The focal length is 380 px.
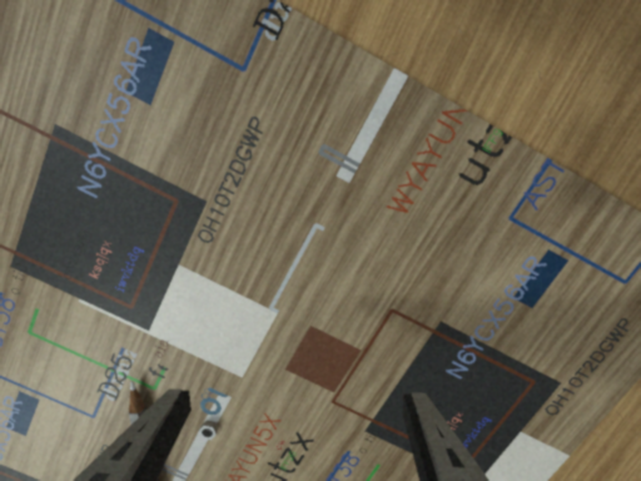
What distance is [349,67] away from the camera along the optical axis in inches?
7.09

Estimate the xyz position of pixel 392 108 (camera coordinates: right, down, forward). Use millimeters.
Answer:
(35, -64, 185)

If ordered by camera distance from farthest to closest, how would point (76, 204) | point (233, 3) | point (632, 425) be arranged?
point (632, 425)
point (76, 204)
point (233, 3)

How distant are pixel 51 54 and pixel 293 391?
0.219m

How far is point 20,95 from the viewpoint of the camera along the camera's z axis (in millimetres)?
188

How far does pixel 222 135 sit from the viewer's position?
7.50 inches

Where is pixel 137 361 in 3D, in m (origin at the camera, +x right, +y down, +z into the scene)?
(-0.110, 0.073, 0.228)

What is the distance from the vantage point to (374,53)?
0.587 ft

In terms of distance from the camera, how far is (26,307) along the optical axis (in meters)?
0.220

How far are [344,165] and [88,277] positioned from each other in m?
0.156

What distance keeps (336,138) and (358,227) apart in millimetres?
47

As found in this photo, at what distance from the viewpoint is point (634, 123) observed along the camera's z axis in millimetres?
184

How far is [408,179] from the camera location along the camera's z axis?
19.4cm

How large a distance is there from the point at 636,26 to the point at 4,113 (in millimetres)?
305

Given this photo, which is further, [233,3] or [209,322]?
[209,322]

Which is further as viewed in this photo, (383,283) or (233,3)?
(383,283)

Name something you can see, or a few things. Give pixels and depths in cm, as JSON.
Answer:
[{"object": "nut", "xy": [205, 432], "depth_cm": 23.8}]

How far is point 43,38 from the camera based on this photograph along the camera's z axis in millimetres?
180
